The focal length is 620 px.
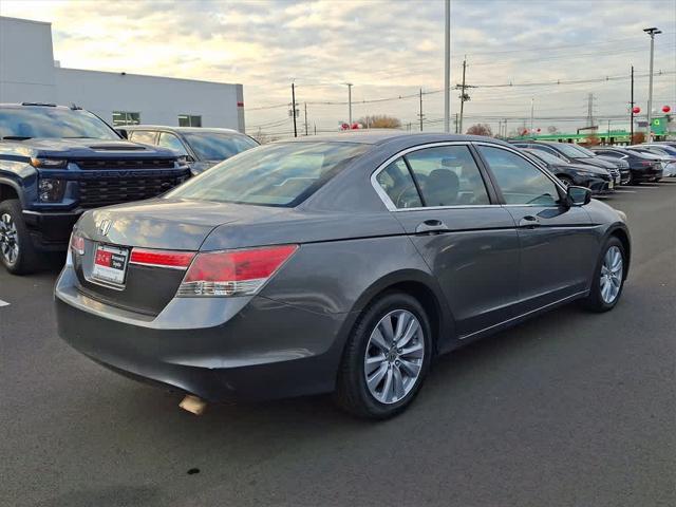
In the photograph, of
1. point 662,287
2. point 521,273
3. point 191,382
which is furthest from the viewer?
point 662,287

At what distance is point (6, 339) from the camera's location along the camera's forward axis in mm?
4969

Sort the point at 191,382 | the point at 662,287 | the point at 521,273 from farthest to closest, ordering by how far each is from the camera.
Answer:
1. the point at 662,287
2. the point at 521,273
3. the point at 191,382

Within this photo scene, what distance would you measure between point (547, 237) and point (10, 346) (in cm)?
420

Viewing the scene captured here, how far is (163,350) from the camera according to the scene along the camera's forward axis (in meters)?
2.91

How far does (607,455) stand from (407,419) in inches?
41.4

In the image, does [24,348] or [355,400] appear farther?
[24,348]

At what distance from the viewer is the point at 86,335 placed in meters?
3.31

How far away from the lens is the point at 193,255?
290 centimetres

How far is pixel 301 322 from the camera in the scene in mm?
2996

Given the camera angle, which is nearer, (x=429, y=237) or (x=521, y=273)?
(x=429, y=237)

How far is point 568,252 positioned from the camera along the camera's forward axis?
16.0 ft

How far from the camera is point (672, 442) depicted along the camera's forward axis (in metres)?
3.22

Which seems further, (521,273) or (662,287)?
(662,287)

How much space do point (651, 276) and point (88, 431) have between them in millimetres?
6269

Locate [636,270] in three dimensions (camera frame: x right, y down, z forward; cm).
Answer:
(360, 21, 745)

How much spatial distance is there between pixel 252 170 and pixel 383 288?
1282mm

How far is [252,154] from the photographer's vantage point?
172 inches

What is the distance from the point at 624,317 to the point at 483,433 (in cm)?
278

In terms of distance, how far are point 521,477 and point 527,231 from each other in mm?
2006

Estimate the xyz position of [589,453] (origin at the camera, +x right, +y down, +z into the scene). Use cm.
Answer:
(127, 101, 312)

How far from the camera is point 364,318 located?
3285 mm

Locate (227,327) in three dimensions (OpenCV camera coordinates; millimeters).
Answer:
(-504, 340, 2820)
